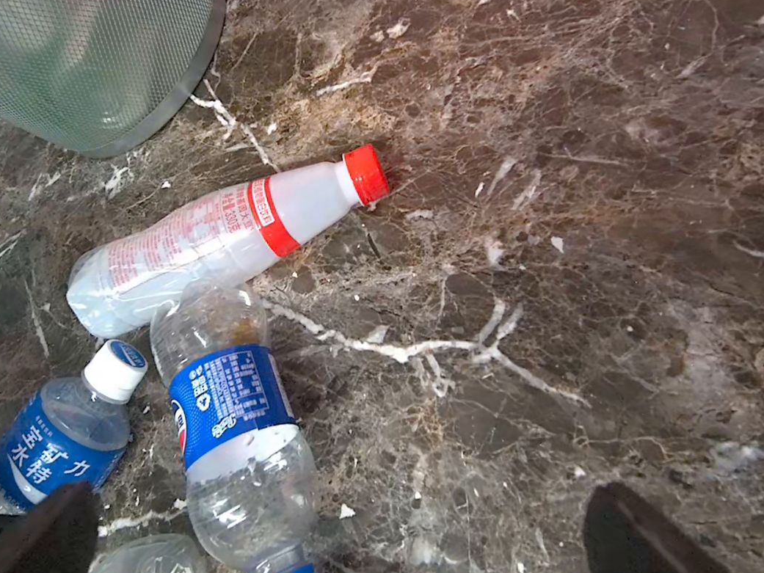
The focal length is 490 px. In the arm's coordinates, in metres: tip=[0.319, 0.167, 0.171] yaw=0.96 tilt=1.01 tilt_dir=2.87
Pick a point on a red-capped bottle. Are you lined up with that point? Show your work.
Red-capped bottle: pixel (219, 230)
Spot straight below the gripper: (493, 498)
Offset right in the image ≈ -0.125 m
Offset up in the image ≈ 0.128 m
Image right, in the arm's axes = (cos(yaw), sin(yaw)) = (cos(0.96), sin(0.96)) = (0.574, 0.819)
Image up, in the arm's axes = (-sin(yaw), cos(yaw)) = (-0.819, 0.574)
Move = offset right · image right + offset up · image up = -0.125 · (0.574, 0.819) + 0.128 · (-0.819, 0.574) = (-0.177, -0.029) m
Target = tip + move = (0.319, 0.167) + (-0.177, -0.029) = (0.142, 0.138) m
Length of the move = √((-0.177)² + (-0.029)²) = 0.179 m
Lined up (within 0.02 m)? 0.179 ≥ 0.02, so no
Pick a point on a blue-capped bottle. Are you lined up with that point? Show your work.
Blue-capped bottle: pixel (241, 421)
Spot straight below the gripper: (493, 498)
Offset right in the image ≈ -0.101 m
Offset up in the image ≈ 0.031 m
Image right, in the arm's axes = (cos(yaw), sin(yaw)) = (cos(0.96), sin(0.96)) = (0.574, 0.819)
Image up, in the arm's axes = (-sin(yaw), cos(yaw)) = (-0.819, 0.574)
Move = offset right · image right + offset up · image up = -0.101 · (0.574, 0.819) + 0.031 · (-0.819, 0.574) = (-0.083, -0.065) m
Target = tip + move = (0.319, 0.167) + (-0.083, -0.065) = (0.236, 0.102) m
Length of the move = √((-0.083)² + (-0.065)²) = 0.105 m
Lined up (within 0.02 m)? 0.105 ≥ 0.02, so no
